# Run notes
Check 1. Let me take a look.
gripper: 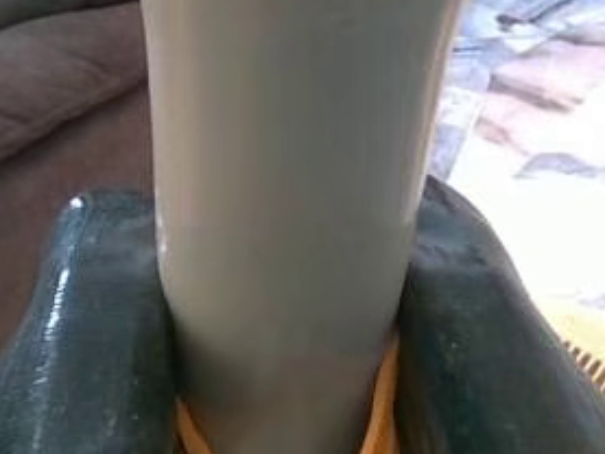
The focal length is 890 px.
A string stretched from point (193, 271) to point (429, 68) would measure 23mm.
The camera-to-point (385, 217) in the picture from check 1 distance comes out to 66mm.
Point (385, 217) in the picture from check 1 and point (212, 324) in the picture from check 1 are 16mm apart.
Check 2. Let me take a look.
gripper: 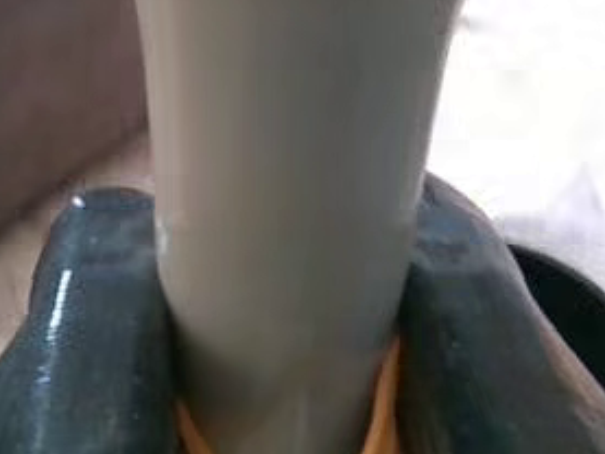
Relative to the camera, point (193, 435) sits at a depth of 72mm.
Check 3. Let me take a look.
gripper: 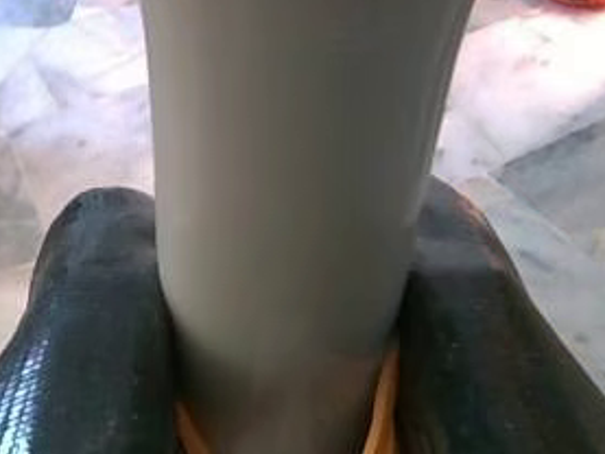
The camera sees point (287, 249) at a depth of 66mm.
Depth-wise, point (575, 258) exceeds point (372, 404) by 1105mm.
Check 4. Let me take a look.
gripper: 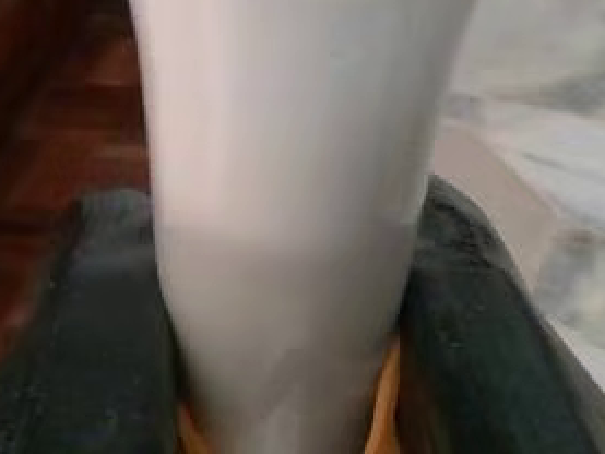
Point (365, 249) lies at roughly 66mm from the camera.
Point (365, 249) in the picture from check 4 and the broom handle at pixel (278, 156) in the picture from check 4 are 11mm apart.
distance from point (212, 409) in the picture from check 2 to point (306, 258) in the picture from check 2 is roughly 16mm
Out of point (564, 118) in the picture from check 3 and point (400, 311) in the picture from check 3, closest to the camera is point (400, 311) in the picture from check 3.
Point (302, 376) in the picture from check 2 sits 71mm from the camera.
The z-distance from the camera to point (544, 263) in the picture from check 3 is 1182mm.
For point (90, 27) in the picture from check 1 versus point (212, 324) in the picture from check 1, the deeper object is point (90, 27) in the picture from check 1.
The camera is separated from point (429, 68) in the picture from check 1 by 64mm.
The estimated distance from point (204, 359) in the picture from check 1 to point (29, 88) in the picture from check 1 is 843mm.
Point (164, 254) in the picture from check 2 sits 69mm from the camera.
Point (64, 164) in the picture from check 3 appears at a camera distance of 1410mm.
